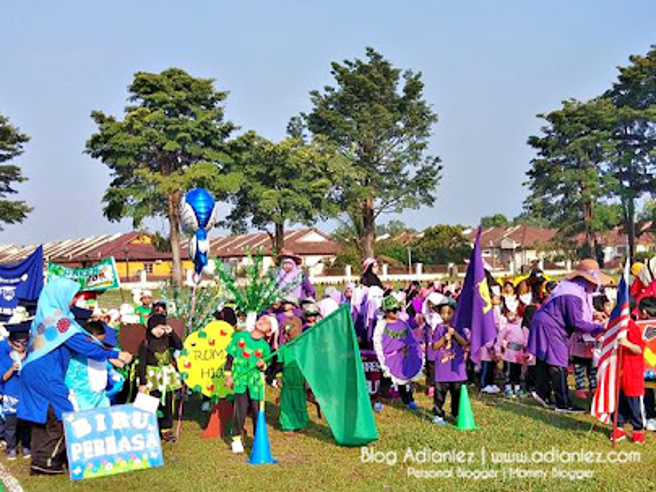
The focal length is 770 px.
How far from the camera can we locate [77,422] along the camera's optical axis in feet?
24.0

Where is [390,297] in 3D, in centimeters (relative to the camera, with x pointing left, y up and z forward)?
(-81, -67, 987)

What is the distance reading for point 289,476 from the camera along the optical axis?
7.38m

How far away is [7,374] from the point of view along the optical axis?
803 centimetres

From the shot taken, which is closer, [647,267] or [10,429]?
[10,429]

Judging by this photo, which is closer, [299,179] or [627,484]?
[627,484]

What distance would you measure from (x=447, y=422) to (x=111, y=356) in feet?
13.8

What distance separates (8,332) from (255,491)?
11.0 ft

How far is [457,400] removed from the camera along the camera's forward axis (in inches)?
377

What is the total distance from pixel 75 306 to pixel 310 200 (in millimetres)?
39357

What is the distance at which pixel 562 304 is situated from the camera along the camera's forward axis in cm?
982

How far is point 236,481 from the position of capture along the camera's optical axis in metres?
7.24

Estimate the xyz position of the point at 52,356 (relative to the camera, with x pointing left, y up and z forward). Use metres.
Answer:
(2.65, -1.06, 7.45)

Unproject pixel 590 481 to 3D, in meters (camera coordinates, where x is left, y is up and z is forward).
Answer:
(-2.39, -2.14, 6.91)

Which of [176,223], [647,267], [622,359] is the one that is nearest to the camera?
[622,359]

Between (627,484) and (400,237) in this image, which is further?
(400,237)

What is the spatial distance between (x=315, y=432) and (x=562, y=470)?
10.3 ft

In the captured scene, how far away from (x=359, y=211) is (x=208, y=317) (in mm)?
41197

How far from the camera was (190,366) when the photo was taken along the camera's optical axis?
879 centimetres

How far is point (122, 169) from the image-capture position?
4564cm

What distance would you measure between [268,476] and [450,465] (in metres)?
1.78

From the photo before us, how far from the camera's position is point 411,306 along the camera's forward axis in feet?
43.8

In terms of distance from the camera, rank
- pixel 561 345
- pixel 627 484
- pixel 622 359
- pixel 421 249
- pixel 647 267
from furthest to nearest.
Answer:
1. pixel 421 249
2. pixel 647 267
3. pixel 561 345
4. pixel 622 359
5. pixel 627 484
